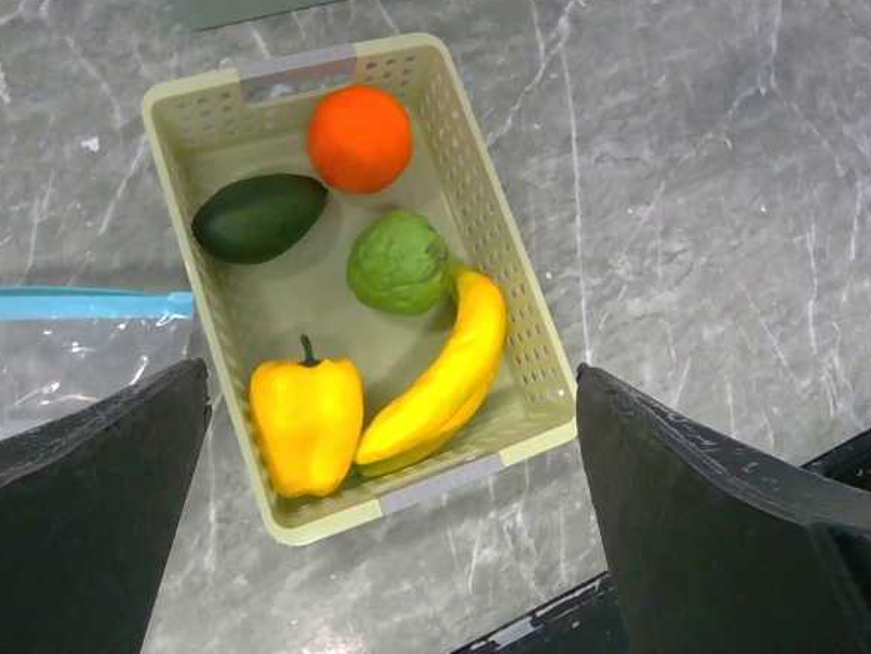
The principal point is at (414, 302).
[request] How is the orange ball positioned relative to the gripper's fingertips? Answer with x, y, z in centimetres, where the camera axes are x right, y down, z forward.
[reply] (-2.9, -13.6, 28.5)
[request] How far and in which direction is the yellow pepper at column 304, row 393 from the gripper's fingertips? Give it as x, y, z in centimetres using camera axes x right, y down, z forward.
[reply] (-6.1, 3.8, 23.9)
